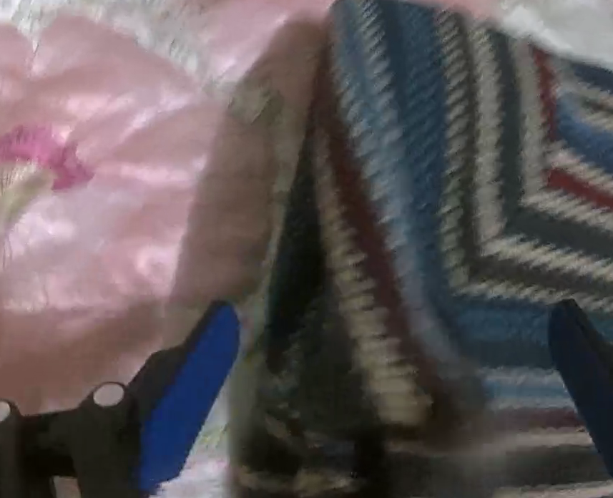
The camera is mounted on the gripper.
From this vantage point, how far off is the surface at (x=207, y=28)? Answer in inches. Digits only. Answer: 7
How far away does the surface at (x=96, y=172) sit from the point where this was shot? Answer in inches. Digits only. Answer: 6
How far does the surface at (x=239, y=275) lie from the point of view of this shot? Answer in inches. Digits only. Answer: 7
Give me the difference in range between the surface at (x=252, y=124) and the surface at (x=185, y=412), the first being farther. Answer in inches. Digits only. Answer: 4
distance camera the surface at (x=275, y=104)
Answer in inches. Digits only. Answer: 7
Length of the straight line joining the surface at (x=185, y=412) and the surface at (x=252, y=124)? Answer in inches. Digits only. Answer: 5
